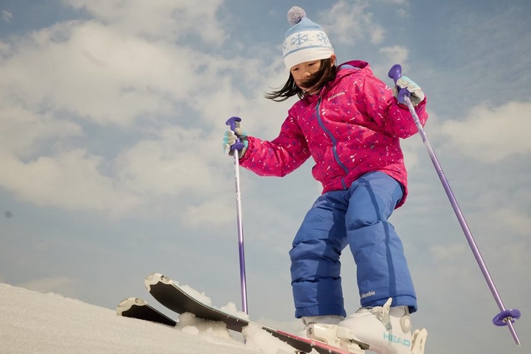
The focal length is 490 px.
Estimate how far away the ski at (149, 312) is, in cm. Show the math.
Endpoints: (116, 309), (176, 322)
True size ≈ 30.6 cm
Size in the image = √((176 - 116)² + (322 - 309)²) = 61 px
Distance from the camera = focal length · true size / size in the image = 490 · 30.6 / 61 = 245.8 cm
